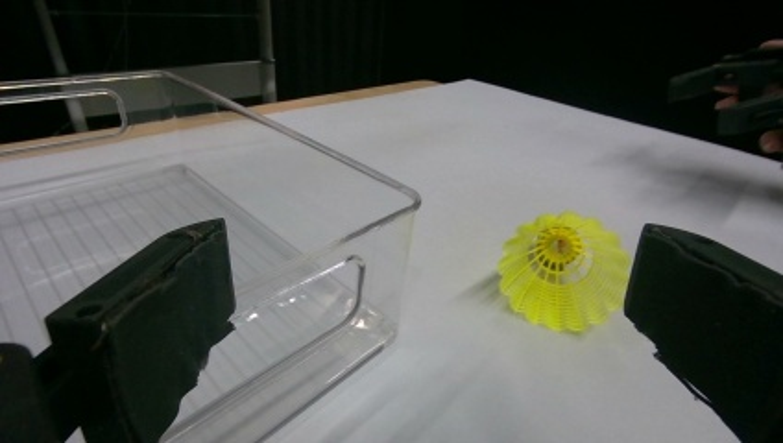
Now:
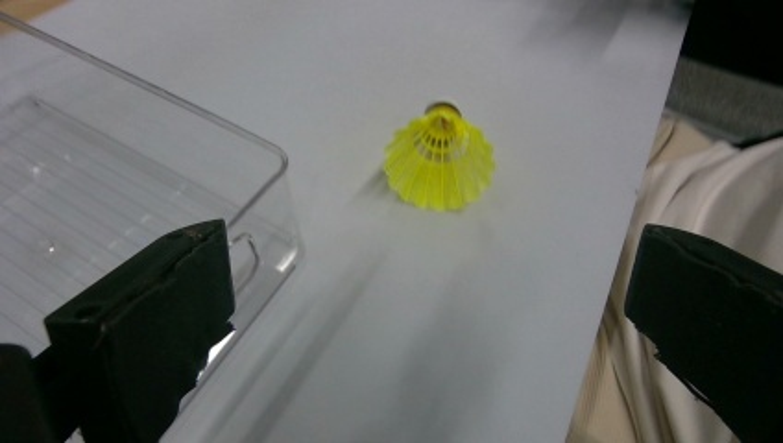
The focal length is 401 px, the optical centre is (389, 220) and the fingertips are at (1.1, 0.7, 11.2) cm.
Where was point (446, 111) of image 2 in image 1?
[563, 233]
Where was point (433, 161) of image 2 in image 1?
[546, 280]
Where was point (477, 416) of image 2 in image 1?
out of view
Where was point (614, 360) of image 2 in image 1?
out of view
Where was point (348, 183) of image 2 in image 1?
[451, 285]
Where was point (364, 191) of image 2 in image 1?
[468, 295]
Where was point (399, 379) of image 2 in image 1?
out of view
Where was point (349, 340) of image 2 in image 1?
out of view
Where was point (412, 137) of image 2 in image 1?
[527, 249]
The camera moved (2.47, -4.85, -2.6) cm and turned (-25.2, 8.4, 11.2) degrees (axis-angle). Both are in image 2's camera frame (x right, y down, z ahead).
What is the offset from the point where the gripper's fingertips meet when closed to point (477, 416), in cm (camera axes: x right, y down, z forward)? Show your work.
Match in image 1: out of view, so can't triangulate
Depth by eye: about 18.9 cm
Right of the camera = (x - centre x) * depth / focal length = (477 - 389) * 18.9 / 401 = 4.1 cm
Down from the camera = (y - centre y) * depth / focal length = (416 - 220) * 18.9 / 401 = 9.2 cm
Offset = (right, down, depth) - fingertips = (4.1, 9.2, 18.9) - (1.1, 0.7, 11.2) = (3.0, 8.5, 7.7) cm
Is that point where the fingertips would close? no
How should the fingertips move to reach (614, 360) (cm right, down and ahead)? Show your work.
Match in image 1: out of view, so can't triangulate
Depth by eye: about 25.6 cm
Right of the camera = (x - centre x) * depth / focal length = (614 - 389) * 25.6 / 401 = 14.4 cm
Down from the camera = (y - centre y) * depth / focal length = (360 - 220) * 25.6 / 401 = 8.9 cm
Offset = (right, down, depth) - fingertips = (14.4, 8.9, 25.6) - (1.1, 0.7, 11.2) = (13.3, 8.2, 14.4) cm
Is that point where the fingertips would close? no
